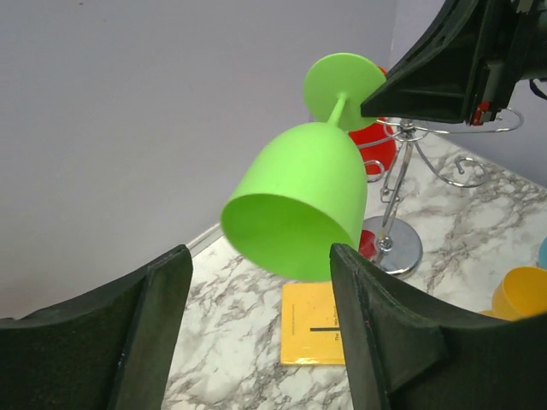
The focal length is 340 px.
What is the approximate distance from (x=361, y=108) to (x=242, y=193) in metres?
0.161

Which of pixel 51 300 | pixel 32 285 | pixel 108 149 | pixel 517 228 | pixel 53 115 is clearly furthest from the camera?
pixel 517 228

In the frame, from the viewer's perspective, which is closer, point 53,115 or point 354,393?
point 354,393

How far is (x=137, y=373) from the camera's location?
0.090m

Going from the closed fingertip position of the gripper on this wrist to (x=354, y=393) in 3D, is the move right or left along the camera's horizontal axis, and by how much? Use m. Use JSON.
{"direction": "right", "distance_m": 0.033}

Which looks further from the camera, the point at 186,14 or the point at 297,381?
the point at 297,381

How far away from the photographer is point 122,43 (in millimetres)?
462

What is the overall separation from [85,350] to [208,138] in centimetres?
61.2

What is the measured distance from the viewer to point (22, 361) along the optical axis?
5.1 cm

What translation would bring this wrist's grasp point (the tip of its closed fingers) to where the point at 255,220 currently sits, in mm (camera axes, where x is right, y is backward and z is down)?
(-7, -67, -11)

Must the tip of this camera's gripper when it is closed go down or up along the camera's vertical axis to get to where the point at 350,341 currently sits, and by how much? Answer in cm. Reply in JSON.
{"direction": "down", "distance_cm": 2.6}

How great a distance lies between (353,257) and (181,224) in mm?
649

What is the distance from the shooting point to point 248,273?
27.59 inches

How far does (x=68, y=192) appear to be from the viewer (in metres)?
0.530

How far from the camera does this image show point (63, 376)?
6.0 centimetres

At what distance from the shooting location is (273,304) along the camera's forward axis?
65.2 centimetres

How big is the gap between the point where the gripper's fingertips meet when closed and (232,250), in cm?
60.2

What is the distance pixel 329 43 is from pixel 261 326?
59.5 centimetres

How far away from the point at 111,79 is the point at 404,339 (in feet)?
1.751

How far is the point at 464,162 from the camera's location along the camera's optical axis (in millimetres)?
787

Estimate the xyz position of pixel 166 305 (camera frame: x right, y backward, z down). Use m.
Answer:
(-0.037, -0.113, 0.033)

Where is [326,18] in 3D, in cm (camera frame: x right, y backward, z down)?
(9.8, -66.1, -38.0)

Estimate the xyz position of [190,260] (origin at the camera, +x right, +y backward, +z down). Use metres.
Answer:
(-0.038, -0.146, 0.022)

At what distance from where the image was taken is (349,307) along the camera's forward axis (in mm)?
115

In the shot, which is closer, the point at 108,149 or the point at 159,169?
the point at 108,149

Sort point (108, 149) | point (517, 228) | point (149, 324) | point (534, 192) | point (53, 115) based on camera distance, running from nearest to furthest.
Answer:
1. point (149, 324)
2. point (53, 115)
3. point (108, 149)
4. point (517, 228)
5. point (534, 192)

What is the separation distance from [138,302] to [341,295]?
0.240 ft
